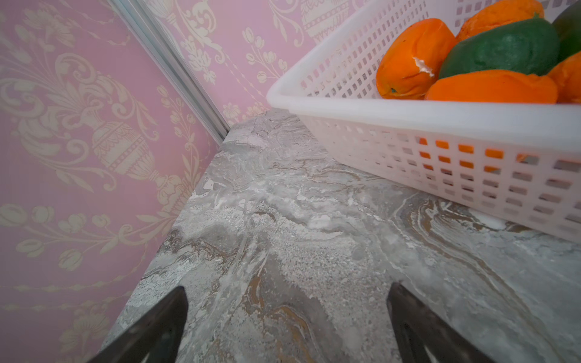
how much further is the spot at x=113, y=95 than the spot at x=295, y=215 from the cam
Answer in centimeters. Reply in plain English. Subtracting the depth of the spot at x=295, y=215 from that of the spot at x=113, y=95 gives 11.6 centimeters.
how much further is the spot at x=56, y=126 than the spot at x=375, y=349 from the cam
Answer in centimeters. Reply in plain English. Subtracting the depth of the spot at x=375, y=349 from that of the spot at x=56, y=126 gives 14.9 centimeters.
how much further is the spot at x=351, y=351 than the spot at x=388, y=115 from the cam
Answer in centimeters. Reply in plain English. Subtracting the depth of the spot at x=388, y=115 from that of the spot at x=351, y=351 gives 3.0 centimeters.
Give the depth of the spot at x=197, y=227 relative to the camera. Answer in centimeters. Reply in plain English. In this image, the depth of the spot at x=197, y=227 is roughly 29.2 centimeters.
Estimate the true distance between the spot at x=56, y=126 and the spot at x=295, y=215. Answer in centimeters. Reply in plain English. The segment joining the spot at x=56, y=126 and the spot at x=295, y=215 has a length of 34.1 centimeters.
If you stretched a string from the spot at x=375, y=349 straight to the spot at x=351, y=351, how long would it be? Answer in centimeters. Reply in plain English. Straight-line distance, the spot at x=375, y=349 to the spot at x=351, y=351: 1.5 centimeters.
